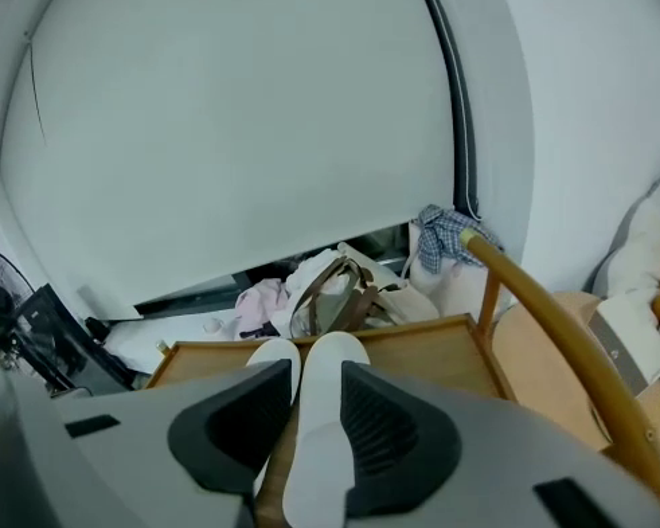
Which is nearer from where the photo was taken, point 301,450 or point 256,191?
point 301,450

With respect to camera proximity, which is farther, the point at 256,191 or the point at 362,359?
the point at 256,191

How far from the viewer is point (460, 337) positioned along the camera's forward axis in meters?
0.271

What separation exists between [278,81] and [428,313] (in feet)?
2.443

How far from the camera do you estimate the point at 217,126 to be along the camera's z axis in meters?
0.480

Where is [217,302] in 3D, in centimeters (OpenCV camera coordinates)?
(-60.6, 20.9, 98.6)

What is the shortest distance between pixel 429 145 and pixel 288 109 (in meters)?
0.423

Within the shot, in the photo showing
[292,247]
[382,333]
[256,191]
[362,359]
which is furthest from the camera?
[292,247]

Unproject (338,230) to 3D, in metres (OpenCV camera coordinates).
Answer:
(0.028, -0.115, 0.687)

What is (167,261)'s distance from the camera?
719 mm

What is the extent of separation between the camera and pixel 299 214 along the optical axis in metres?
0.649

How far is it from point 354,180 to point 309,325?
1.531 feet

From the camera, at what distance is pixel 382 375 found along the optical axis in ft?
0.278

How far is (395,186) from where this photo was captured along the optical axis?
1.993 feet

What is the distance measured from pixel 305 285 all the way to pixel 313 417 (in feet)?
1.402

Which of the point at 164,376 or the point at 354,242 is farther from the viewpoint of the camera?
the point at 354,242

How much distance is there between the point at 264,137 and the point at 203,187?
25.9 centimetres

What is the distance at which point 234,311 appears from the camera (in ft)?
3.107

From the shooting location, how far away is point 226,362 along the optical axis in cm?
34.8

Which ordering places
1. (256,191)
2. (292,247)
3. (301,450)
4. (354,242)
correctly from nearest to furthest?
(301,450), (256,191), (292,247), (354,242)

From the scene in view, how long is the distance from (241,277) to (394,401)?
2.711ft

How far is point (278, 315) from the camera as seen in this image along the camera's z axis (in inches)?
25.52

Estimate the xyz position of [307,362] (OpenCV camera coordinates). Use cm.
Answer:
(-3.5, 15.6, 30.0)
